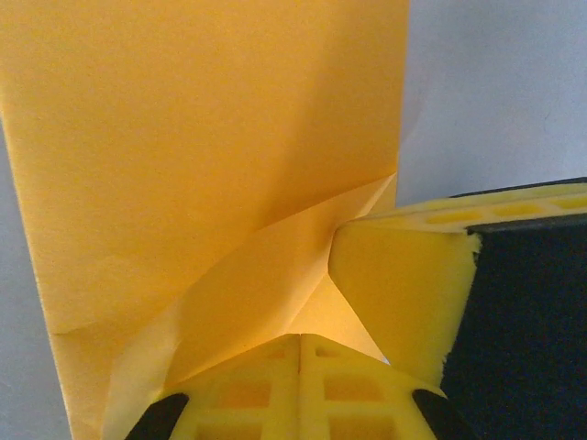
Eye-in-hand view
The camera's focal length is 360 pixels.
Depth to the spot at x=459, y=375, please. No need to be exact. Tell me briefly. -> About 6 centimeters from the camera.
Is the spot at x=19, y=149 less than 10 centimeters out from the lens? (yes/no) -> yes
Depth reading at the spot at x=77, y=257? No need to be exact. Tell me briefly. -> About 7 centimeters from the camera.
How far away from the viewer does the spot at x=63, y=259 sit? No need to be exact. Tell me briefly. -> About 7 centimeters.
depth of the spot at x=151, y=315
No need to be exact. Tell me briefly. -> Looks like 8 centimeters.
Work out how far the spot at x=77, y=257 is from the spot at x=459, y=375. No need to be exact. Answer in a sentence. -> It comes to 8 centimeters.
